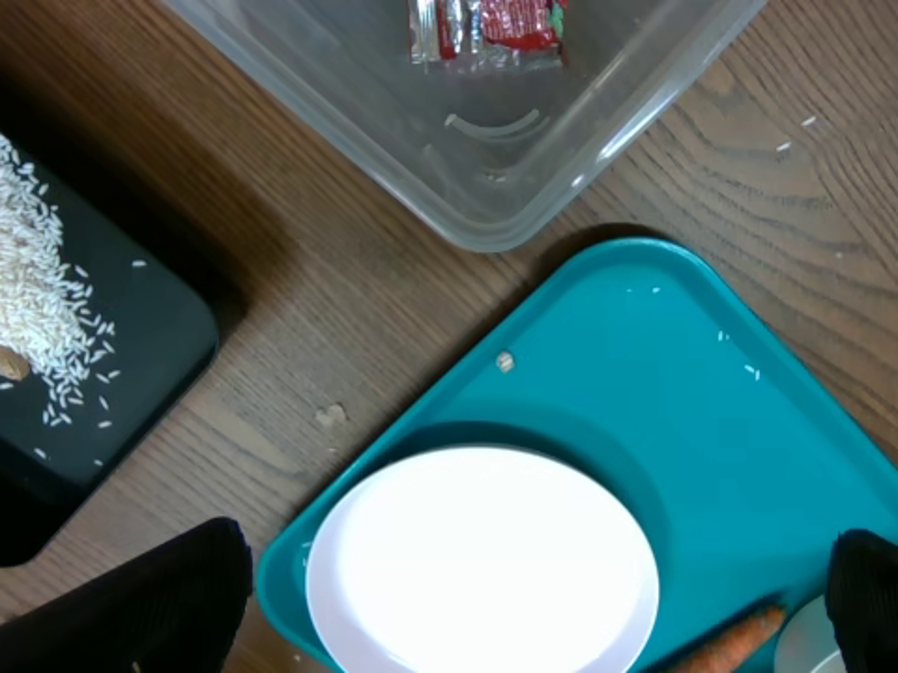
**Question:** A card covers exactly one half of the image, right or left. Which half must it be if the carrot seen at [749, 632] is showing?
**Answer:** left

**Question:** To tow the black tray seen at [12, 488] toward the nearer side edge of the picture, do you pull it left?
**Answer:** yes

